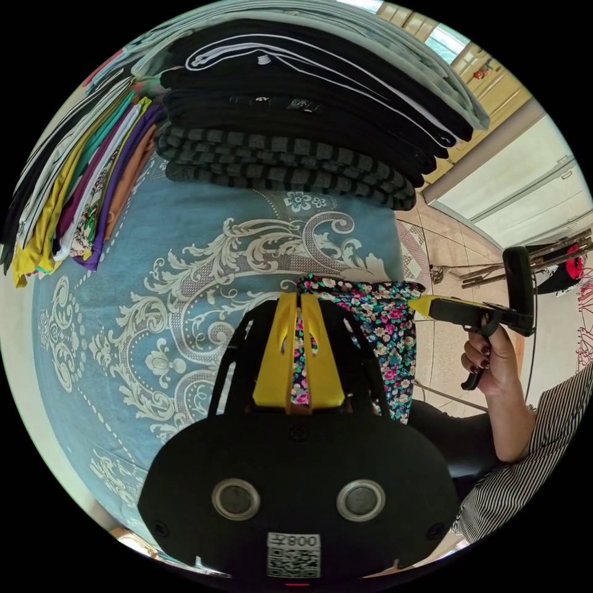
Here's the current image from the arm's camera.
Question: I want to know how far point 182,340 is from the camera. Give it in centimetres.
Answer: Approximately 20.3 cm

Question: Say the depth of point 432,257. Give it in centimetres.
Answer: Approximately 109.4 cm

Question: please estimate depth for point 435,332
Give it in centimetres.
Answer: Approximately 104.5 cm

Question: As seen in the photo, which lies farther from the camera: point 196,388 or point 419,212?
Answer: Point 419,212

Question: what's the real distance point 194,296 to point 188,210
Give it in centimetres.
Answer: Approximately 14.5 cm

